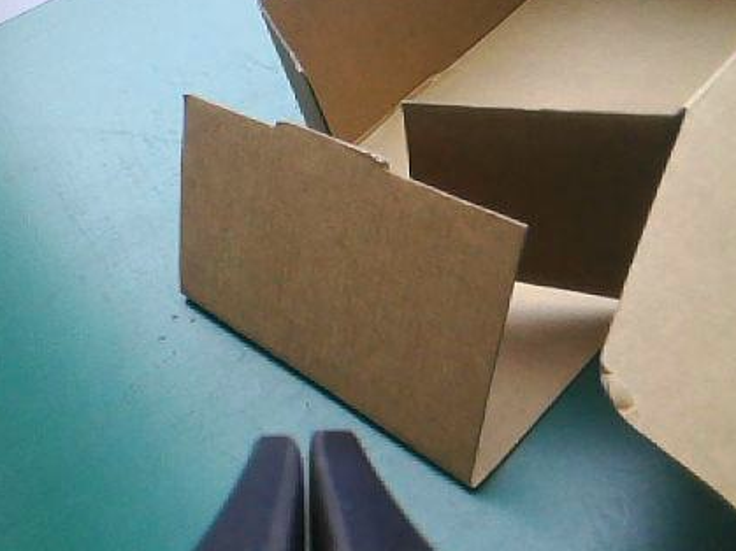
point (294,304) distance from viewpoint (cm) = 35.0
point (717,481) depth value (cm) = 21.2
Euclidean point (230,227)–point (283,34) (cm) = 9.9
